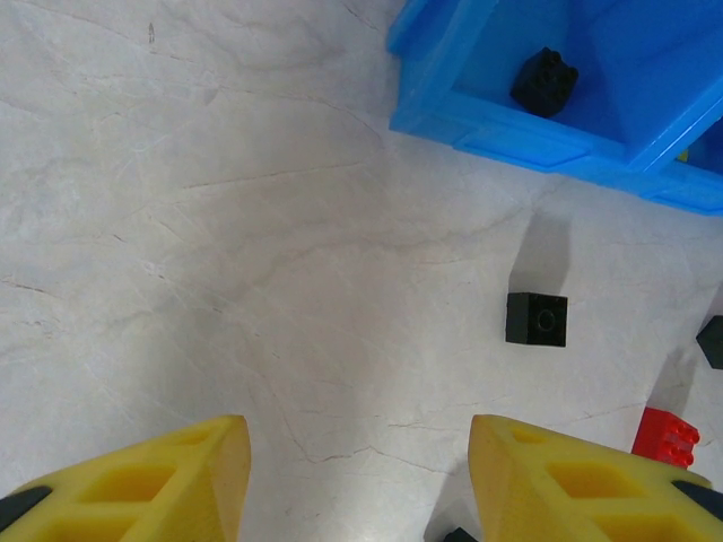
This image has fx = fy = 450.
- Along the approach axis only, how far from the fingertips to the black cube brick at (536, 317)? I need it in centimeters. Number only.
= 16.3
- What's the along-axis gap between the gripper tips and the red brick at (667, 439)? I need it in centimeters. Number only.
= 15.6
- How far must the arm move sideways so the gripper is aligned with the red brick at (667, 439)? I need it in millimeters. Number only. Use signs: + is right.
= +218
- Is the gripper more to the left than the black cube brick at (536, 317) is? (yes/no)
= Yes
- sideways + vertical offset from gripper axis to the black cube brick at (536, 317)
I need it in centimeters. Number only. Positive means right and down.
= (+11.1, +7.2)
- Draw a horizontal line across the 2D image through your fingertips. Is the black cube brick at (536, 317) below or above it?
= Above
